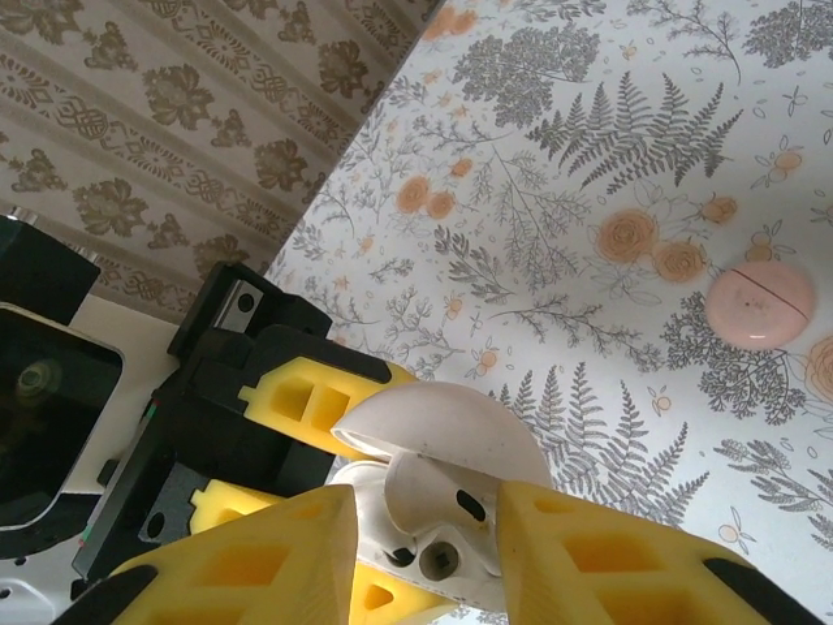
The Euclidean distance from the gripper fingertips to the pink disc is 252 mm.
